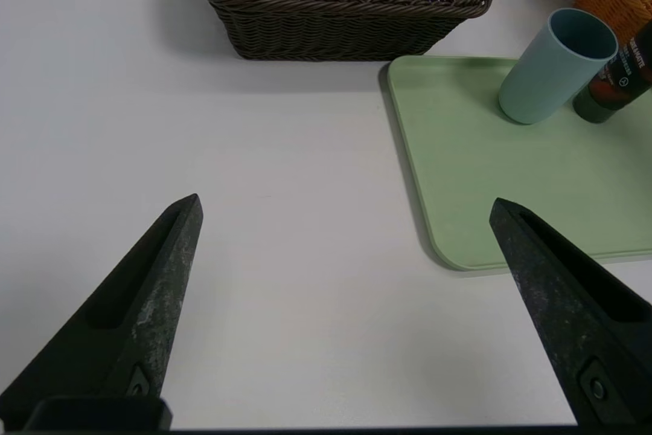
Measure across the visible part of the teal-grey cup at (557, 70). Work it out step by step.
Physical size ≈ 6.8 cm
Endpoints: (530, 43), (577, 91)
Size in pixels = √((577 − 530)² + (91 − 43)²) = 67 px
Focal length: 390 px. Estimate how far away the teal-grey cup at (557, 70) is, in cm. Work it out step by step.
Distance from the camera = focal length × physical size ÷ size in pixels = 390 × 6.8 ÷ 67 = 39.6 cm
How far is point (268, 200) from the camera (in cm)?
36.7
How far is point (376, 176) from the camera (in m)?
0.40
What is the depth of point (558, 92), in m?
0.40
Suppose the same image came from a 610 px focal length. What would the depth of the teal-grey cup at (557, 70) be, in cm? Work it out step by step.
Distance from the camera = focal length × physical size ÷ size in pixels = 610 × 6.8 ÷ 67 = 61.9 cm
